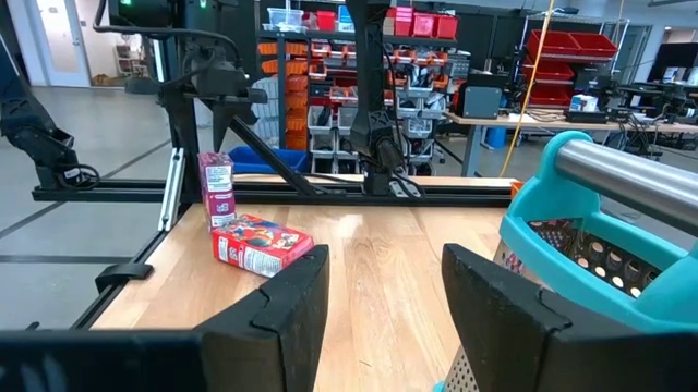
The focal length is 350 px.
- Along the viewing direction, how far away is pixel (x=483, y=113)? Spell it out.
- two hundred eighteen centimetres
- Where along the depth axis is pixel (x=311, y=206), counting from the camera? Spell it out.
- sixty-nine centimetres
- Estimate the extra distance from the camera to pixel (x=448, y=196) compared with pixel (x=202, y=47). Spell it out.
- twenty-six centimetres
- Is distance camera to pixel (x=29, y=286) smaller than 80 centimetres? Return a boolean.
- false
- What is the depth value of pixel (x=117, y=19)? Spell it out.
- forty-two centimetres
- How far off is pixel (x=483, y=113) from pixel (x=202, y=47)? Spell it out.
- two hundred two centimetres
